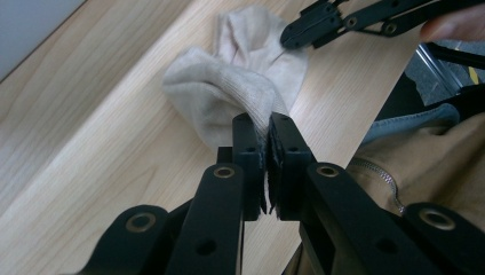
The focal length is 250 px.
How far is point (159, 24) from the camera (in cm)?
16.5
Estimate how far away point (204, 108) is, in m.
0.140
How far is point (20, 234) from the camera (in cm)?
13.9
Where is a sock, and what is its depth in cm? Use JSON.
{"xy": [221, 95], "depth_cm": 12.7}
